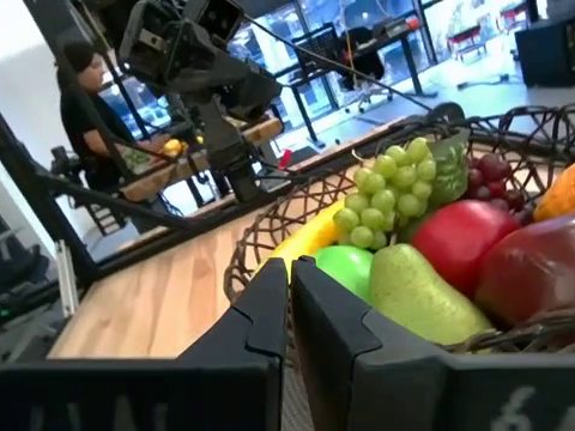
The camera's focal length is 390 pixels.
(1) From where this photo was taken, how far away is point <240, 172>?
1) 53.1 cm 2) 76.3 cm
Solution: 2
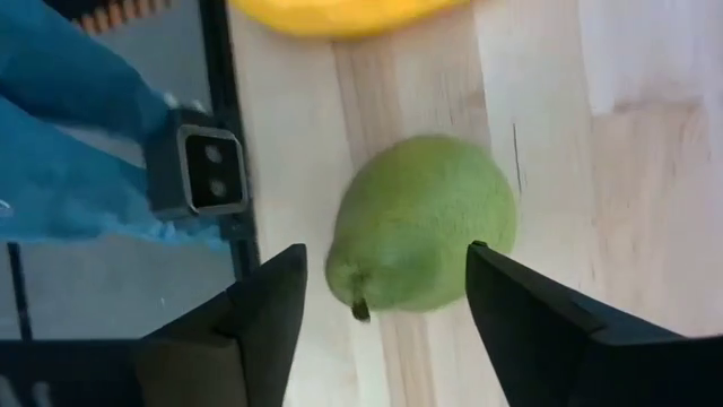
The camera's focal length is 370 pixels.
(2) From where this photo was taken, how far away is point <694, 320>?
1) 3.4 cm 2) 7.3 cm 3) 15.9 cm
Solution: 3
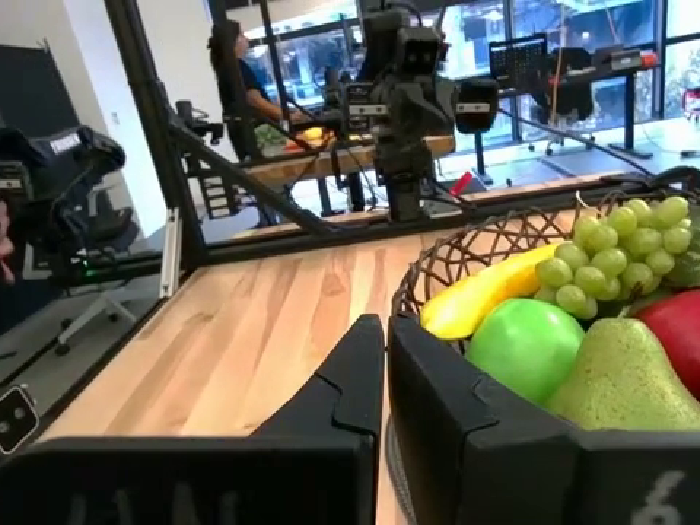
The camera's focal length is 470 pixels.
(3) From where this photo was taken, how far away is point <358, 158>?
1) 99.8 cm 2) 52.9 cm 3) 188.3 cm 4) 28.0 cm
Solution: 3
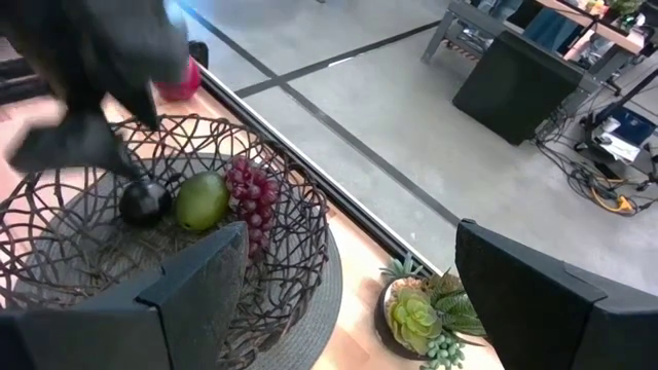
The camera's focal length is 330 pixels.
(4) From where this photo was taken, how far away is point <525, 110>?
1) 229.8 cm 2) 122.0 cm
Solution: 1
